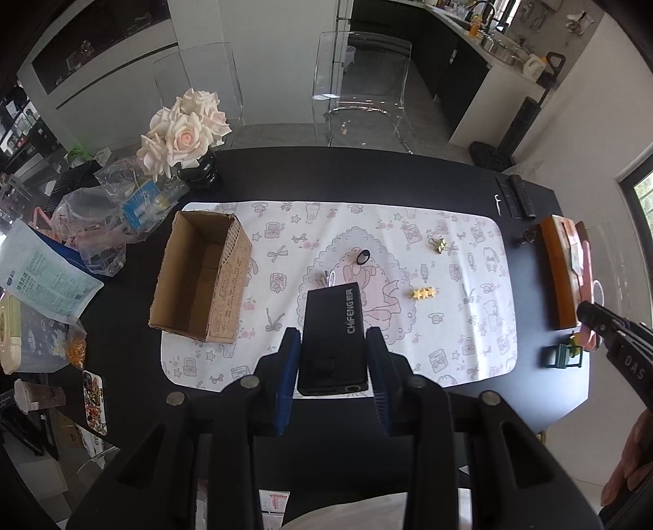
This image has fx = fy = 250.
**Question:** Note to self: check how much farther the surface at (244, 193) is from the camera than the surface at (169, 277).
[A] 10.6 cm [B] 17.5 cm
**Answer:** [B] 17.5 cm

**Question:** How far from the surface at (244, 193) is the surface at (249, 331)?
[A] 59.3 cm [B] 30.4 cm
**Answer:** [B] 30.4 cm

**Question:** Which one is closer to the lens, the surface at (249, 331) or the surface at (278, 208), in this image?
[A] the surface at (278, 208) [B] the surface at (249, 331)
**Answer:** [B] the surface at (249, 331)

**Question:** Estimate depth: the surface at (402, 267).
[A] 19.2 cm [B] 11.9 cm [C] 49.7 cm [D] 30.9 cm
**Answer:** [C] 49.7 cm

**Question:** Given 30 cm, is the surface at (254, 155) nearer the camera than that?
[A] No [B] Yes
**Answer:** [A] No

